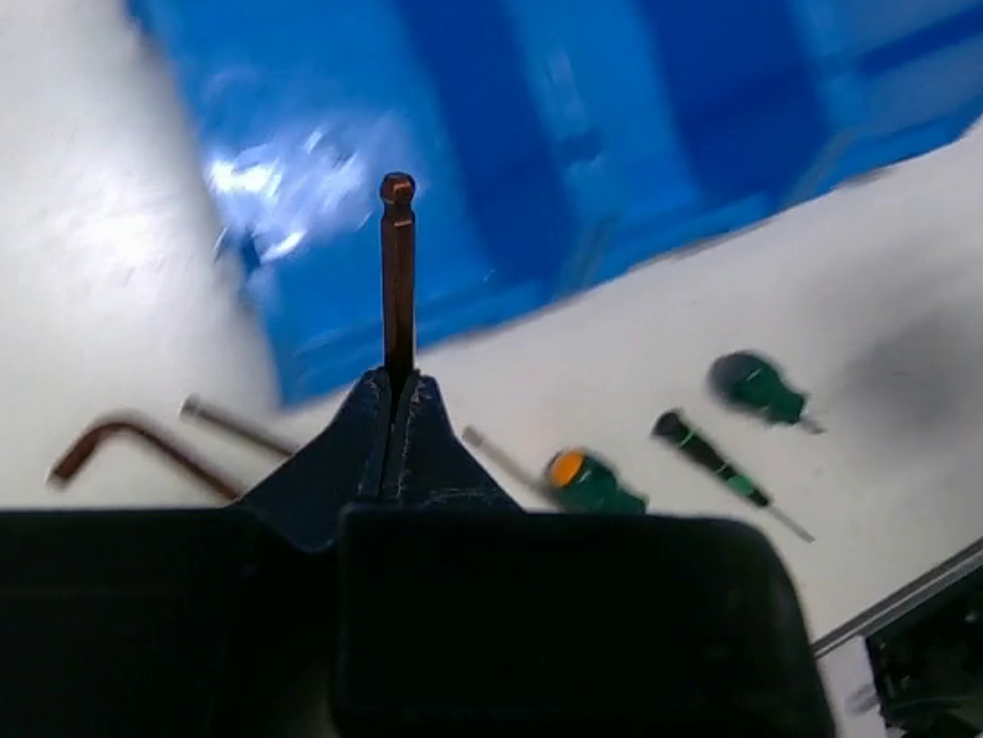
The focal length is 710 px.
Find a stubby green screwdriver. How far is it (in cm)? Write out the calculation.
Pixel: (747, 381)
Endpoints: (711, 367), (805, 405)
Span in the image = √((805 - 711)² + (405 - 367)²) = 101 px
Physical span ≈ 6.0 cm
Depth = focal length · physical span / span in the image = 710 · 6.0 / 101 = 42.2 cm
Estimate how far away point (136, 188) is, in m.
0.350
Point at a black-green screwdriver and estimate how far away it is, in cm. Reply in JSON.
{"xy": [670, 426], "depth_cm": 42.5}
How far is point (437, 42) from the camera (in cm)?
36.2
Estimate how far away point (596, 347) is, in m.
0.426
